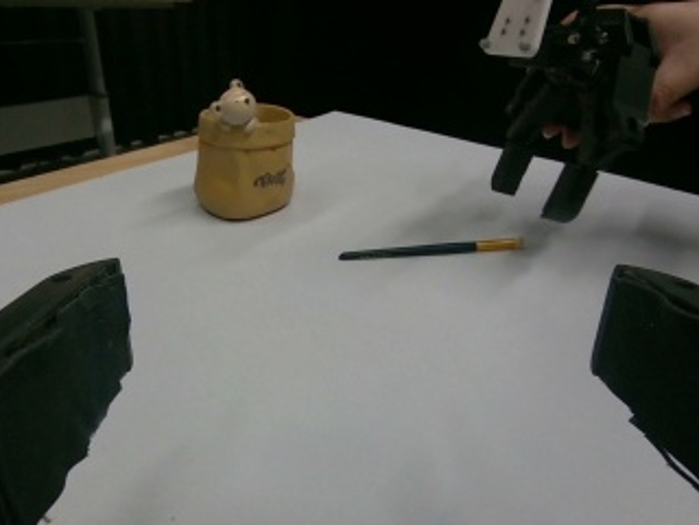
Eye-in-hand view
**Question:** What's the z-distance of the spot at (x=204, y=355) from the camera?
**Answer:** 0.247 m

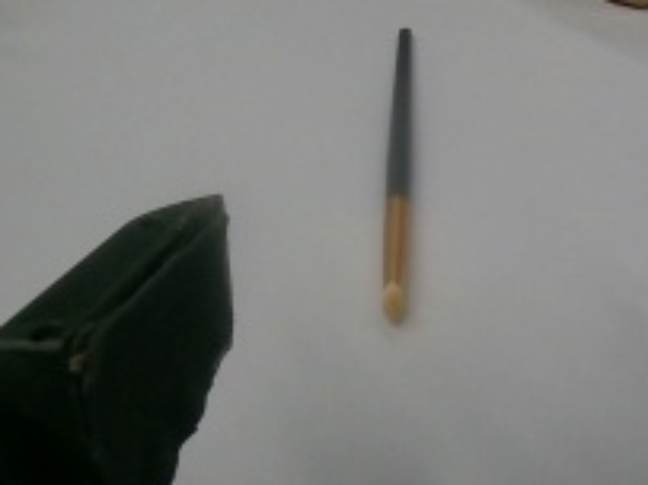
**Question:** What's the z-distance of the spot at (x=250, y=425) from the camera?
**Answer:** 0.175 m

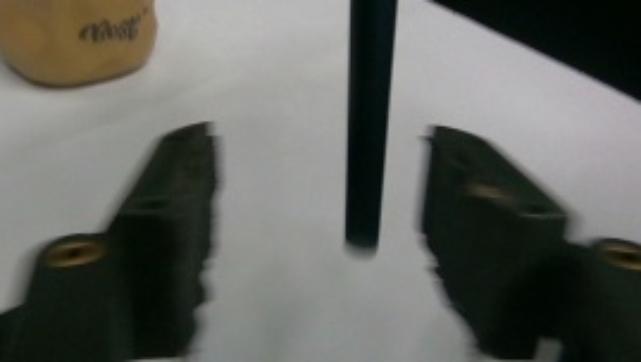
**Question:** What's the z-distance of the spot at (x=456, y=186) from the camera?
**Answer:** 0.092 m

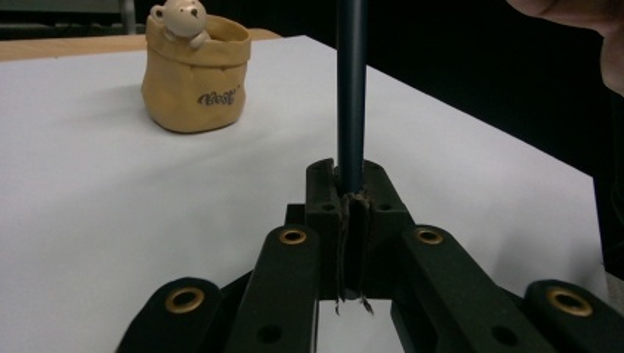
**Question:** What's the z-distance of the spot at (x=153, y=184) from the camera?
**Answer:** 0.215 m

